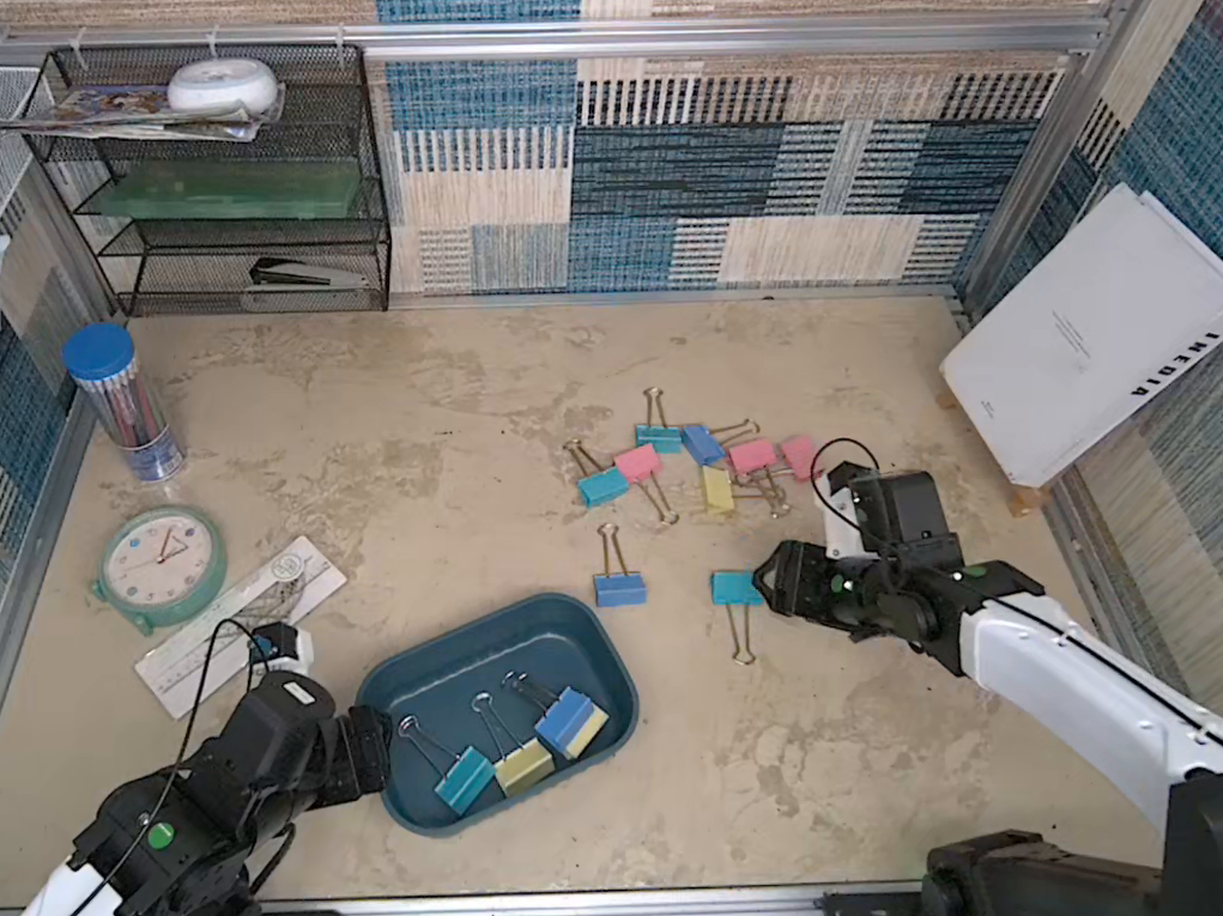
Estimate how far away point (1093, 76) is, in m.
0.986
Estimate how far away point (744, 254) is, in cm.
122.9
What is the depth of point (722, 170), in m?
1.128
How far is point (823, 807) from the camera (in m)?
0.826
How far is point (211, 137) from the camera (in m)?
0.817
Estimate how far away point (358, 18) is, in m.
0.955
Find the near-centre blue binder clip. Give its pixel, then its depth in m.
(573, 725), 0.828 m
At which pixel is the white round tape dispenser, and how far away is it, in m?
(212, 84), 0.912 m
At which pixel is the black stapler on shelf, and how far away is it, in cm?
(267, 270), 112.3 cm
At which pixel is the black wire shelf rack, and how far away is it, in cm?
(219, 175), 108.5 cm
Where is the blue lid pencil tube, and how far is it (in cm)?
(102, 359), 91.4 cm
